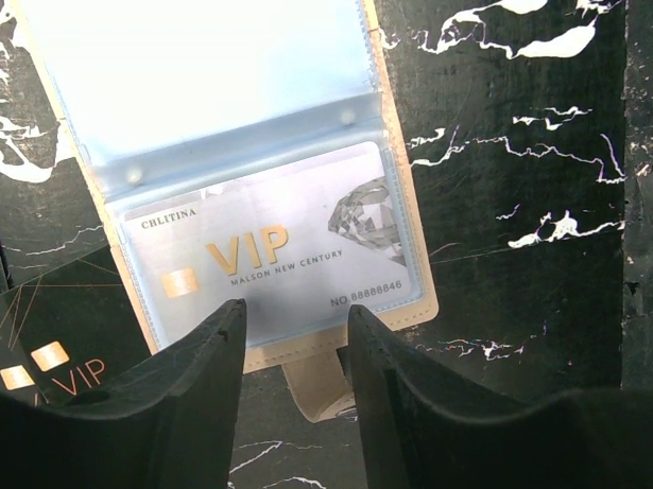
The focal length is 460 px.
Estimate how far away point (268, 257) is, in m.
0.156
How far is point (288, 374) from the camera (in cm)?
17.3
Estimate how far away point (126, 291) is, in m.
0.161
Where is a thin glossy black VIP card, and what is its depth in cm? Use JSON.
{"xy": [64, 313], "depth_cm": 16.3}
